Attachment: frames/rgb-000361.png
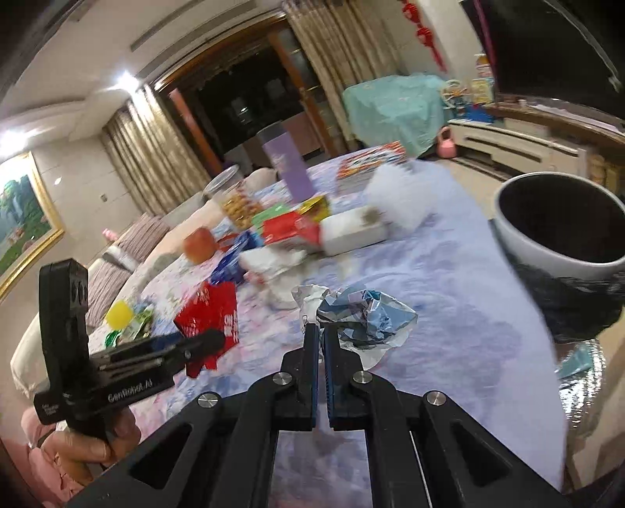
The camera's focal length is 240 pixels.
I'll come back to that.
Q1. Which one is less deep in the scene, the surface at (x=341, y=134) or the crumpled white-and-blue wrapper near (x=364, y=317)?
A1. The crumpled white-and-blue wrapper near (x=364, y=317)

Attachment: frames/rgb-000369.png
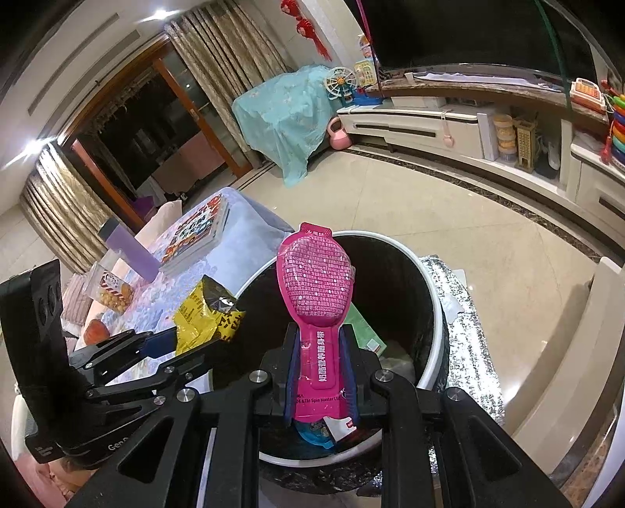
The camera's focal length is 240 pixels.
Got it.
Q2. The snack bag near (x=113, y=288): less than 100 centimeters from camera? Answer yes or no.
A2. Yes

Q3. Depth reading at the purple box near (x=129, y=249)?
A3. 43.3 centimeters

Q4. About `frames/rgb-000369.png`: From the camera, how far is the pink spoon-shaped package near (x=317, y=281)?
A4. 11.8 centimeters

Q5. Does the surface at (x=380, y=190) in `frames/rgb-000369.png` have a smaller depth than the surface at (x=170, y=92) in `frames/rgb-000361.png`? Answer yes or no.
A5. Yes

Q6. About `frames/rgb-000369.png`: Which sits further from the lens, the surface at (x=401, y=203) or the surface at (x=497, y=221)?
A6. The surface at (x=401, y=203)

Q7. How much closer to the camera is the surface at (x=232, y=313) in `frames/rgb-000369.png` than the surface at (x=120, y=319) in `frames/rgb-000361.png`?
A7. 27.8 centimeters

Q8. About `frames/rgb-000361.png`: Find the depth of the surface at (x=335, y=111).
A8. 219.3 centimeters

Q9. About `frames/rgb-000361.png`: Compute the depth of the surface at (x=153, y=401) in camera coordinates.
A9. 23.7 centimeters

